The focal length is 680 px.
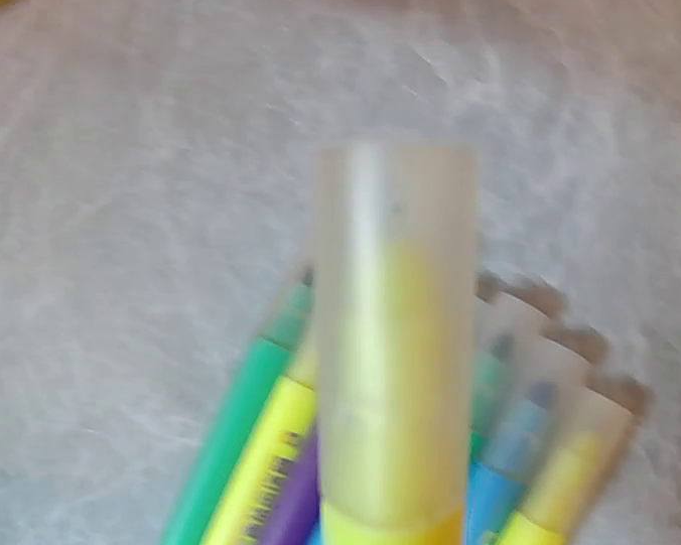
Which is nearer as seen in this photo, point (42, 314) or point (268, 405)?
point (268, 405)

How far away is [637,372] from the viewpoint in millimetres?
161

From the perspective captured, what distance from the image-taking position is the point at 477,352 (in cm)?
18.0

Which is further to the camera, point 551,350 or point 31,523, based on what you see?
point 31,523

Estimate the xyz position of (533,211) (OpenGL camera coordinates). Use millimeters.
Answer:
(54, 18, -186)

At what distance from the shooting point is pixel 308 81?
0.776 feet

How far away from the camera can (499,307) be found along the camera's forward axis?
18.1 cm

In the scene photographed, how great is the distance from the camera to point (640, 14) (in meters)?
0.187

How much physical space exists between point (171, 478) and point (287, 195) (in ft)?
0.337

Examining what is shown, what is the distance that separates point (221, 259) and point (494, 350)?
0.101 meters

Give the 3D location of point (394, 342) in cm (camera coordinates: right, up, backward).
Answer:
(0.5, -0.6, -5.7)

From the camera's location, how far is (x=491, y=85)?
0.666 feet

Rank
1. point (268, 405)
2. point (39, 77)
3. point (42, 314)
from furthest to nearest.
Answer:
point (39, 77), point (42, 314), point (268, 405)

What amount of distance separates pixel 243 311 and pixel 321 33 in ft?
0.351

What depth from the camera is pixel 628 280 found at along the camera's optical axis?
0.169m

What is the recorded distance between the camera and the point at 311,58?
239 millimetres

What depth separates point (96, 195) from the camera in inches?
10.80

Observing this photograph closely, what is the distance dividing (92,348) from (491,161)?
16.3cm

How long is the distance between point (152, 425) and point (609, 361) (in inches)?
6.02

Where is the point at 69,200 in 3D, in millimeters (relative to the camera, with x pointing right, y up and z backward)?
(-120, 36, -283)

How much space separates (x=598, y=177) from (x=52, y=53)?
0.949ft

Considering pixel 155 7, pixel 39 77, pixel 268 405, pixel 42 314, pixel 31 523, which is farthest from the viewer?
pixel 39 77

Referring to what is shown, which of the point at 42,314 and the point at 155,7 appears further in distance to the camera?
the point at 155,7
